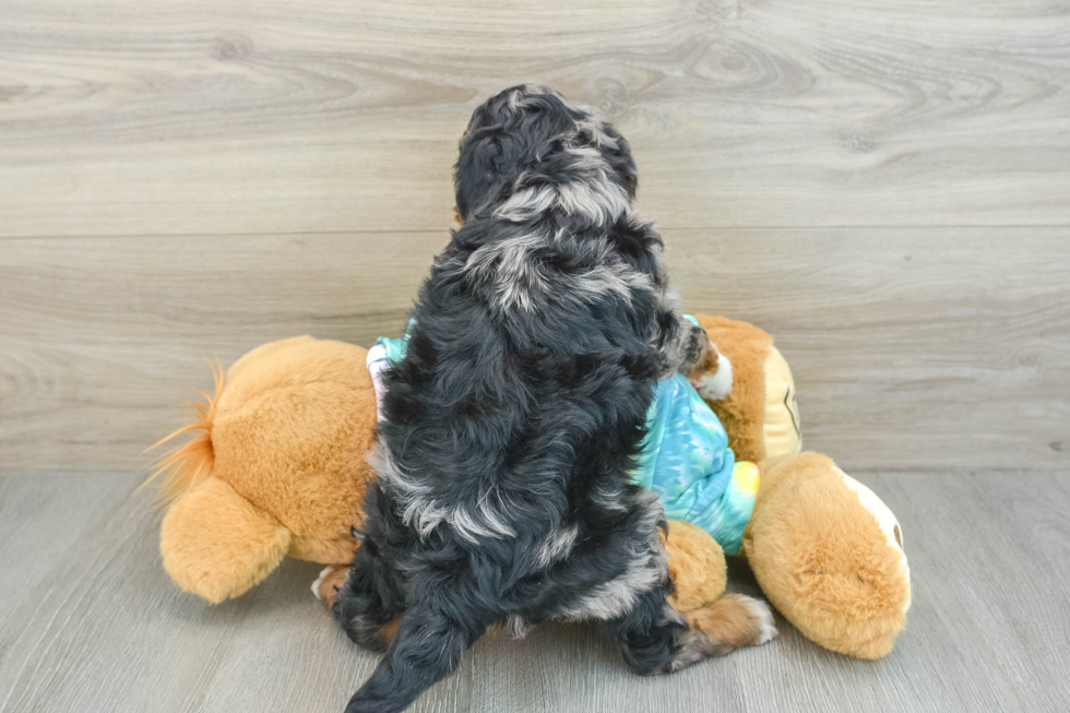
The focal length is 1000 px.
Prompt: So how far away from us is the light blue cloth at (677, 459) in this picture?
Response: approximately 585mm

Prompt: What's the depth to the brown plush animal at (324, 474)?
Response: approximately 590mm

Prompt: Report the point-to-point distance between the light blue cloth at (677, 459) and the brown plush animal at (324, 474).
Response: approximately 208mm

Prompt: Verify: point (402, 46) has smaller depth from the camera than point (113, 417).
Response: yep

